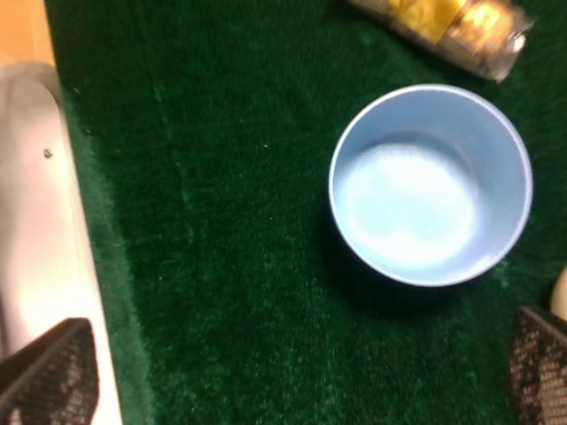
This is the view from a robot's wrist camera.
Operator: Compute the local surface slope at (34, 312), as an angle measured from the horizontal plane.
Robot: 2°.
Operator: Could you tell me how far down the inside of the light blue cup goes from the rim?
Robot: 5.4 cm.
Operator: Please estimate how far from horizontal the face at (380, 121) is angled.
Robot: 75°.
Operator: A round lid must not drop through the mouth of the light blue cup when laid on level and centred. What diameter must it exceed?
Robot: 10.8 cm.
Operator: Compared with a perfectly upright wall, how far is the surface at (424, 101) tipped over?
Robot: 16°.
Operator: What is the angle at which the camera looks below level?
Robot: 87°.
